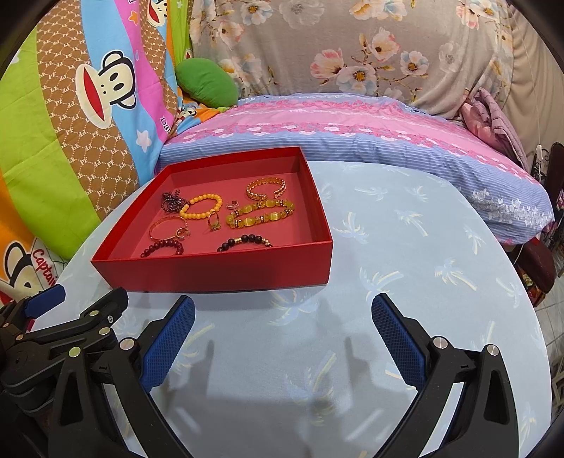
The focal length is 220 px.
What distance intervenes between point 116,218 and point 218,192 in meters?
0.208

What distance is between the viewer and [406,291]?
0.569 ft

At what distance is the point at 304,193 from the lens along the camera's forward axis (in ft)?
0.985

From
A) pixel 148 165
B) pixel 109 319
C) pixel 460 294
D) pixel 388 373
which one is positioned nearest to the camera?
pixel 109 319

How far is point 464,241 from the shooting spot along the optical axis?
0.210 m

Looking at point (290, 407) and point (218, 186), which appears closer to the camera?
point (290, 407)

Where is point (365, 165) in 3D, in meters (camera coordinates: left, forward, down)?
(-0.157, 0.381, -0.137)

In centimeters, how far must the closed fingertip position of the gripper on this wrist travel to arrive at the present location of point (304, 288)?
6.4

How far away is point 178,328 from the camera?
0.086 meters

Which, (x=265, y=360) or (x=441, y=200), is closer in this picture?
(x=265, y=360)

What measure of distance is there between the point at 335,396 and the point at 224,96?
3.459 ft

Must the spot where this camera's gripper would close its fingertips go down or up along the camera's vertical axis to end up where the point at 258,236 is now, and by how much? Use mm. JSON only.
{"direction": "up", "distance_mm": 37}

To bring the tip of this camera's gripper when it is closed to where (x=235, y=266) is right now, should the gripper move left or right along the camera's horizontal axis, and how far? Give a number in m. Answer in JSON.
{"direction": "left", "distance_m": 0.038}

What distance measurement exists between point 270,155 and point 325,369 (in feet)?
1.037

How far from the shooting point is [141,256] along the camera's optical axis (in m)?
0.226

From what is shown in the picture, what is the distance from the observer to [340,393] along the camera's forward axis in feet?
0.388

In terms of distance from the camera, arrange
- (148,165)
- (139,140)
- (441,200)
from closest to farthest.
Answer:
(441,200) → (139,140) → (148,165)

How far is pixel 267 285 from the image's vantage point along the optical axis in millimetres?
186

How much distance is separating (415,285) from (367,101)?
1.013 m

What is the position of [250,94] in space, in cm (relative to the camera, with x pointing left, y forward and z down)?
(18.6, 103.3, -80.2)

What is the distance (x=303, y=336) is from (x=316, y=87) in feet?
3.976

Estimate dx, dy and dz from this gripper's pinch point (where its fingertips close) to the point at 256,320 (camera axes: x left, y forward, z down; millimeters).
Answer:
(23, 40, 32)

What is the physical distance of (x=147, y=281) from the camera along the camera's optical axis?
0.588 ft

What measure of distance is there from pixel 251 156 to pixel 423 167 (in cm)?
36.3

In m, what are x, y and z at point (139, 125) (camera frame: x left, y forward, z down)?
(0.352, 0.397, -0.272)

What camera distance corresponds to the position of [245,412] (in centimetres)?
11.2
